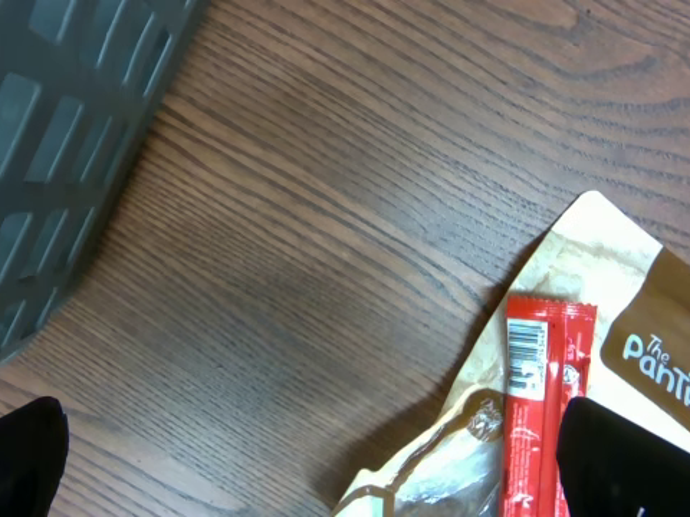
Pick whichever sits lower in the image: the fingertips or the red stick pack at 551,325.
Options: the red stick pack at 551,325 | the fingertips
the fingertips
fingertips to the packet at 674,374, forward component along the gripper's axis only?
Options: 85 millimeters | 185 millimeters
85 millimeters
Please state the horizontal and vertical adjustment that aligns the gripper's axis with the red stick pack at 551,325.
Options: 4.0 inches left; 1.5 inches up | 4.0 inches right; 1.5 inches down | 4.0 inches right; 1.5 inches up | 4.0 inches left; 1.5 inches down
4.0 inches right; 1.5 inches down
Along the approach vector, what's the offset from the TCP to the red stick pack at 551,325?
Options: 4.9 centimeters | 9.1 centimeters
9.1 centimeters
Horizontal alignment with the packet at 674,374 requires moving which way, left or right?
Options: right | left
right
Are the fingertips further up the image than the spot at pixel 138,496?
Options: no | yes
yes
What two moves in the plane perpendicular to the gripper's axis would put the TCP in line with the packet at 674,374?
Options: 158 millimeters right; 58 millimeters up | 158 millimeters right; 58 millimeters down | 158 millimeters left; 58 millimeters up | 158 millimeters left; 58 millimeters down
158 millimeters right; 58 millimeters down
